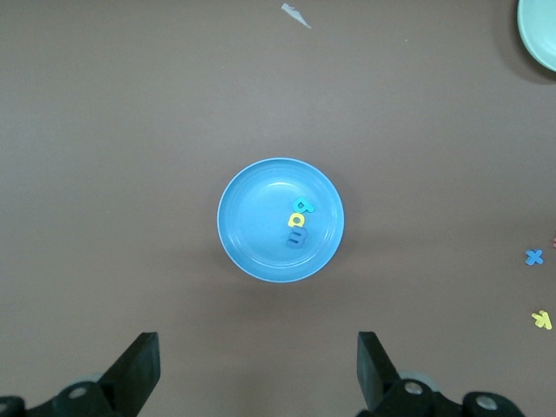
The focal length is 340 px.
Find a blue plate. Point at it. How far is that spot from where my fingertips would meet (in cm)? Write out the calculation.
Where the fingertips would meet: pixel (259, 339), depth ~ 16.4 cm
Blue plate: pixel (276, 251), depth ~ 55.0 cm
Ahead = object depth - fingertip depth = 55.0 - 16.4 = 38.6 cm
Right of the fingertips ~ 0.4 cm
Down from the fingertips ~ 0.2 cm
Total distance = sqrt(ahead**2 + right**2 + down**2) = sqrt(38.6**2 + 0.4**2 + 0.2**2) = 38.6 cm
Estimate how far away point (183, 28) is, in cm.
51.5
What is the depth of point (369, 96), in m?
0.525
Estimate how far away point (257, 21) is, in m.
0.513
